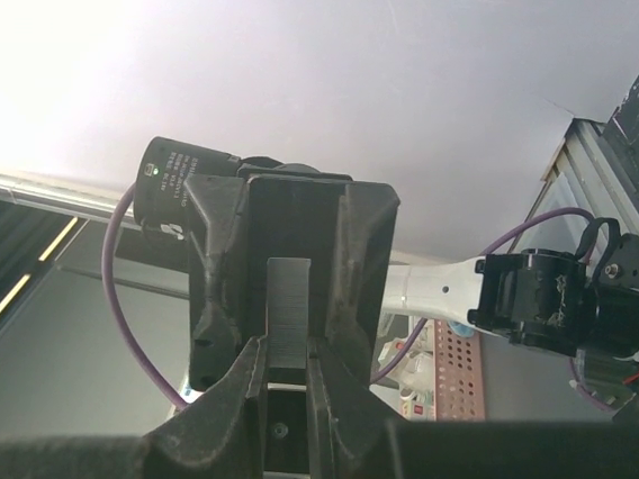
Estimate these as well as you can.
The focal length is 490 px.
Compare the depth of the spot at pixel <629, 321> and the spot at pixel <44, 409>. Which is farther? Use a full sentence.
When the spot at pixel <629, 321> and the spot at pixel <44, 409> are compared by camera distance, the farther is the spot at pixel <44, 409>.
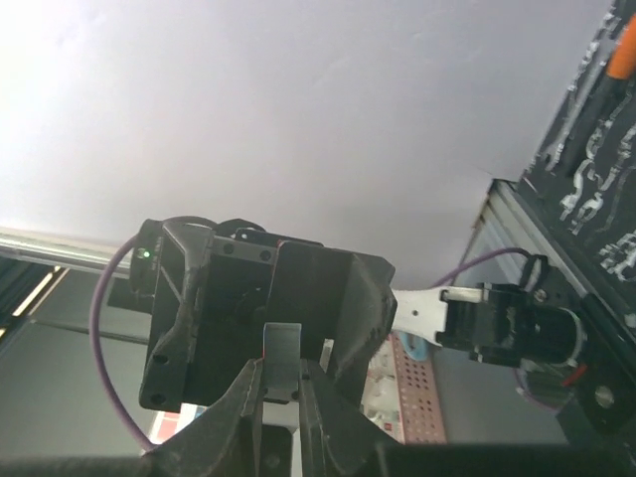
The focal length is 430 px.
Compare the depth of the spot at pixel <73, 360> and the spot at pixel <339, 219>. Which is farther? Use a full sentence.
When the spot at pixel <73, 360> and the spot at pixel <339, 219> are compared by camera distance, the farther is the spot at pixel <73, 360>.
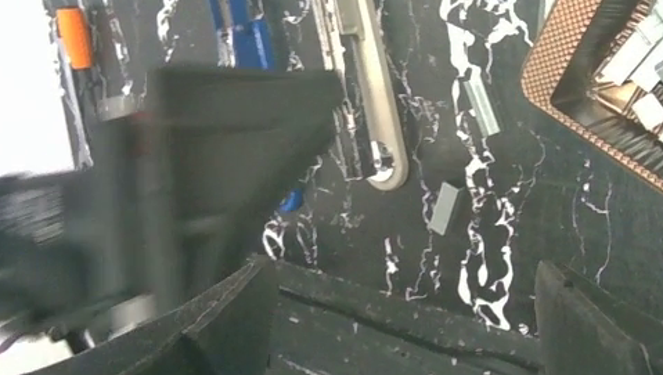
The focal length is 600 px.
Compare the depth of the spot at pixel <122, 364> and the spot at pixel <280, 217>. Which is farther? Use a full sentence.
When the spot at pixel <122, 364> and the spot at pixel <280, 217> are compared by camera distance, the farther is the spot at pixel <280, 217>.
